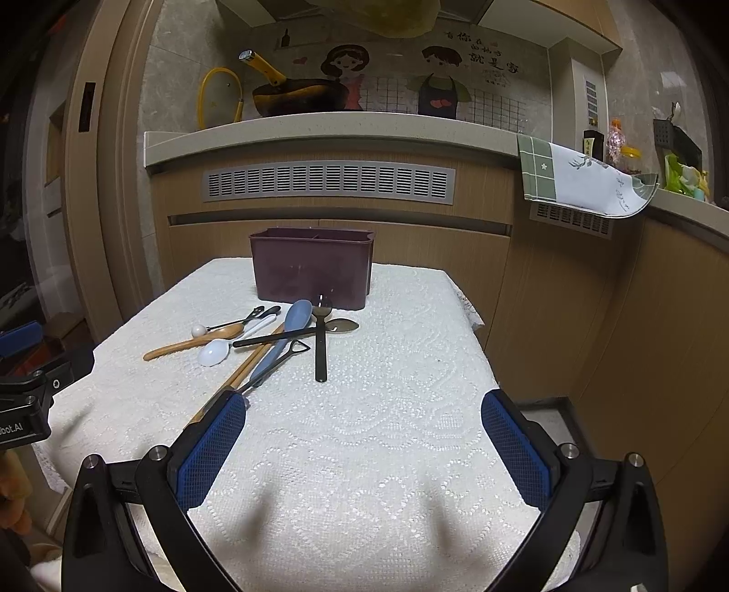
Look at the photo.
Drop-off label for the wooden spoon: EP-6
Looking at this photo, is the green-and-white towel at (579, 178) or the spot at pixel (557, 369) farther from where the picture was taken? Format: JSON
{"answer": "spot at pixel (557, 369)"}
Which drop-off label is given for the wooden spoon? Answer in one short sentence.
The wooden spoon's drop-off label is EP-6.
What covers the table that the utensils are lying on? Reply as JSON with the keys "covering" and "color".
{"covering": "tablecloth", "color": "white"}
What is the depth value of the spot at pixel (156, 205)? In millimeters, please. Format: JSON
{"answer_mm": 590}
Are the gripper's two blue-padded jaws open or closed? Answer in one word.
Open
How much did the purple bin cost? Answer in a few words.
Can't tell from the photo.
